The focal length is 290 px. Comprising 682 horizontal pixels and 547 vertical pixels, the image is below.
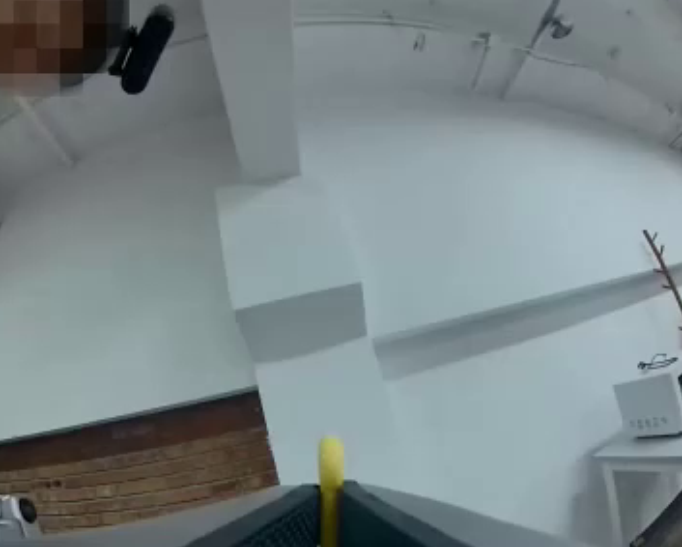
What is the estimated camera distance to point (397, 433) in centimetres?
82.0

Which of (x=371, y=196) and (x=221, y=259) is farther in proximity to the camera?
(x=371, y=196)

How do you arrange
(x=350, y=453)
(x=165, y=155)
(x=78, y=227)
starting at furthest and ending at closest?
(x=165, y=155) > (x=78, y=227) > (x=350, y=453)

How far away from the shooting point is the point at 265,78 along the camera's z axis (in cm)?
78.3

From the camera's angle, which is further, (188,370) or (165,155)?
(165,155)

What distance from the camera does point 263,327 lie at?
34.20 inches

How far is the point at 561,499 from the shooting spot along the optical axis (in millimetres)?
848

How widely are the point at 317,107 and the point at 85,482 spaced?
7.289 feet

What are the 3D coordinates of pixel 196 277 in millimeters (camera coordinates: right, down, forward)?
(-577, -1, 1106)

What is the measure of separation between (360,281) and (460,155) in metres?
1.11

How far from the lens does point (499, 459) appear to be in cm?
93.5

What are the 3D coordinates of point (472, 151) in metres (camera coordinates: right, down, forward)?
(0.733, -0.708, 1.591)

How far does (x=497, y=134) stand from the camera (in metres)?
1.73

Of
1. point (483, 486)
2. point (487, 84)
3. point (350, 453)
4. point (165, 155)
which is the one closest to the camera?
point (350, 453)

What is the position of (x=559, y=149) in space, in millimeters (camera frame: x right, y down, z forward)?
(1493, -921, 1780)

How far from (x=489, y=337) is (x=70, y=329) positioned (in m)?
1.83

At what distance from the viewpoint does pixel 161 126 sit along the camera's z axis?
1622 mm

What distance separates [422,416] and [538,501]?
0.66 metres

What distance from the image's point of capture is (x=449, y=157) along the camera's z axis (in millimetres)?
1531

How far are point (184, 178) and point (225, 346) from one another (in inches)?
36.80

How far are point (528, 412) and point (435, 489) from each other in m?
0.53

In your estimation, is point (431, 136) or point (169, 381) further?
point (431, 136)

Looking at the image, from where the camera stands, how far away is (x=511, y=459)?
3.073 feet
